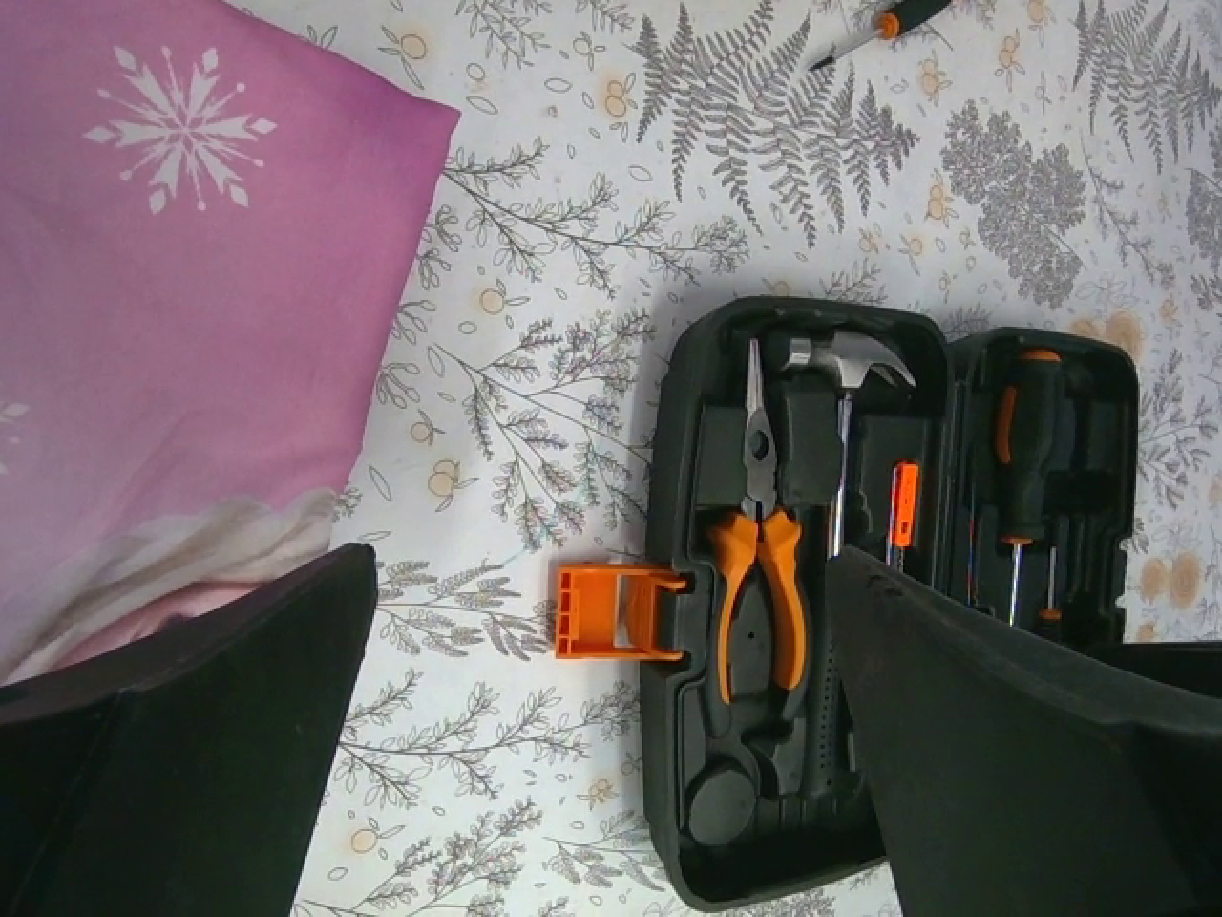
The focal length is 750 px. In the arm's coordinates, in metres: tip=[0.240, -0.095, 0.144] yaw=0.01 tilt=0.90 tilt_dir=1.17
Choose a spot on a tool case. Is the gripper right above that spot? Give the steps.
Tool case: pixel (757, 791)
Going straight down, the gripper lands at: (432, 494)
Error right in the picture ≈ 0.139 m
Error up in the picture ≈ -0.137 m
Picture right, in the arm's axes = (cos(yaw), sin(yaw)) = (cos(0.01), sin(0.01)) = (1.000, 0.010)
Picture up, in the arm's axes = (-sin(yaw), cos(yaw)) = (-0.010, 1.000)
Move = error right * picture right + error up * picture up = 0.139 * (1.000, 0.010) + (-0.137) * (-0.010, 1.000) = (0.140, -0.136) m
Goal = tip + move = (0.240, -0.095) + (0.140, -0.136) = (0.380, -0.231) m
Distance to move = sqrt(0.140^2 + (-0.136)^2) = 0.195 m
Lined up (within 0.02 m)? 0.195 >= 0.02, so no
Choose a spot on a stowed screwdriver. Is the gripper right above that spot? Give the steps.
Stowed screwdriver: pixel (1024, 430)
Going straight down, the gripper lands at: (432, 494)
Error right in the picture ≈ 0.284 m
Error up in the picture ≈ 0.022 m
Picture right, in the arm's axes = (cos(yaw), sin(yaw)) = (cos(0.01), sin(0.01)) = (1.000, 0.010)
Picture up, in the arm's axes = (-sin(yaw), cos(yaw)) = (-0.010, 1.000)
Move = error right * picture right + error up * picture up = 0.284 * (1.000, 0.010) + 0.022 * (-0.010, 1.000) = (0.284, 0.025) m
Goal = tip + move = (0.240, -0.095) + (0.284, 0.025) = (0.524, -0.070) m
Distance to move = sqrt(0.284^2 + 0.025^2) = 0.285 m
Lined up (within 0.02 m)? 0.285 >= 0.02, so no
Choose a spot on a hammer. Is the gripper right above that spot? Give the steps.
Hammer: pixel (850, 354)
Going straight down, the gripper lands at: (432, 494)
Error right in the picture ≈ 0.175 m
Error up in the picture ≈ 0.055 m
Picture right, in the arm's axes = (cos(yaw), sin(yaw)) = (cos(0.01), sin(0.01)) = (1.000, 0.010)
Picture up, in the arm's axes = (-sin(yaw), cos(yaw)) = (-0.010, 1.000)
Move = error right * picture right + error up * picture up = 0.175 * (1.000, 0.010) + 0.055 * (-0.010, 1.000) = (0.174, 0.057) m
Goal = tip + move = (0.240, -0.095) + (0.174, 0.057) = (0.414, -0.038) m
Distance to move = sqrt(0.174^2 + 0.057^2) = 0.183 m
Lined up (within 0.02 m)? 0.183 >= 0.02, so no
